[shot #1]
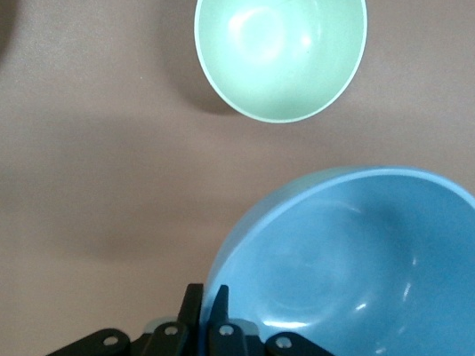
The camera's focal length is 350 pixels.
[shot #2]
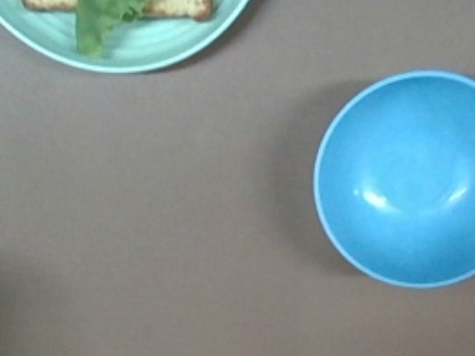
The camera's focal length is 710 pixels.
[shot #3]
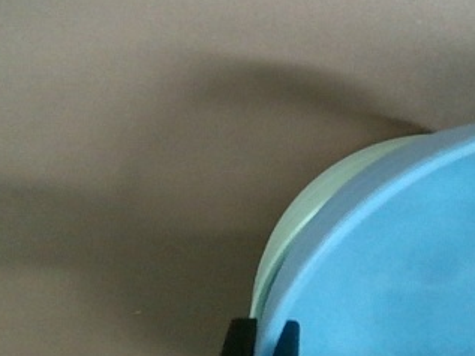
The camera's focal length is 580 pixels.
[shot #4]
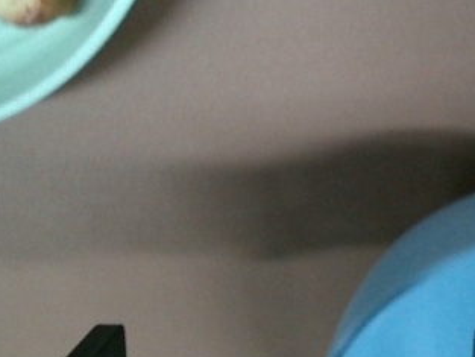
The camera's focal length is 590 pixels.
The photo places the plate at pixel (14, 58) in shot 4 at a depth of 17.1 cm.
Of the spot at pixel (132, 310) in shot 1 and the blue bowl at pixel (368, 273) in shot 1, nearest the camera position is the blue bowl at pixel (368, 273) in shot 1.
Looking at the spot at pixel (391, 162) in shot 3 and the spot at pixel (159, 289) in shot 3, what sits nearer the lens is the spot at pixel (391, 162) in shot 3.
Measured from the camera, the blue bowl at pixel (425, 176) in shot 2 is 46.8 cm away.
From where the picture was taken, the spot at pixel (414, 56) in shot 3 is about 21.4 cm away.
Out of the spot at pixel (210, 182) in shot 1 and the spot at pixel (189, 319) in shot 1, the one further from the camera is the spot at pixel (210, 182) in shot 1.
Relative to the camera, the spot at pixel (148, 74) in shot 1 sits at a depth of 30.0 cm.
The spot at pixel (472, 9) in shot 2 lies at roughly 46.0 cm from the camera.
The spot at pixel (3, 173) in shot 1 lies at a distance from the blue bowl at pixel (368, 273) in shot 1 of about 30.3 cm.
